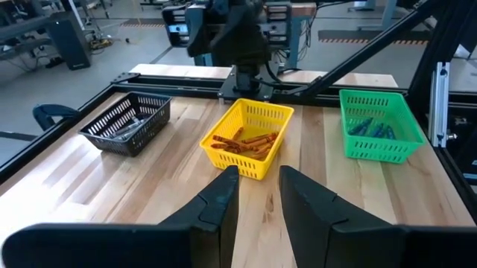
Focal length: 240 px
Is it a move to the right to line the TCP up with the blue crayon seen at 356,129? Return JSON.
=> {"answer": true}
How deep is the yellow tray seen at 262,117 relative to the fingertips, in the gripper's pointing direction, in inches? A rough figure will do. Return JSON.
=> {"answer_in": 14}
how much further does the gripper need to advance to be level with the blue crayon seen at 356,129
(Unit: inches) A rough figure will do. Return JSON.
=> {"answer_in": 14}
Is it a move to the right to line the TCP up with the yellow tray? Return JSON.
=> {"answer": true}
